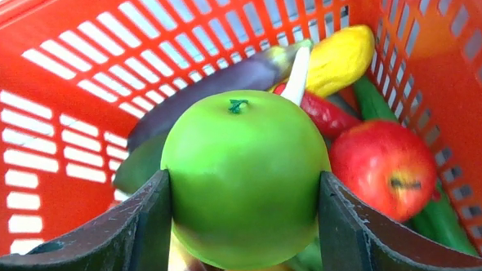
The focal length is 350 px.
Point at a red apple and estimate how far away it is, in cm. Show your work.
Pixel: (382, 161)
Opposite edges: (349, 129), (425, 204)
Size in pixels = √((425 - 349)² + (204 - 129)²) = 107 px
Physical size ≈ 7.4 cm
Depth = focal length × physical size / size in pixels = 350 × 7.4 / 107 = 24.2 cm
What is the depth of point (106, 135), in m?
0.332
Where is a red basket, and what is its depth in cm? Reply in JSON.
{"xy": [161, 3], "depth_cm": 24.9}
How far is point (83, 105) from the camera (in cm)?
30.8
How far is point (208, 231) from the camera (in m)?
0.128
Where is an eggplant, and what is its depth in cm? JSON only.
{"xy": [257, 73], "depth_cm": 30.9}
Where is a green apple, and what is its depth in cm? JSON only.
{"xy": [245, 157], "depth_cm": 12.5}
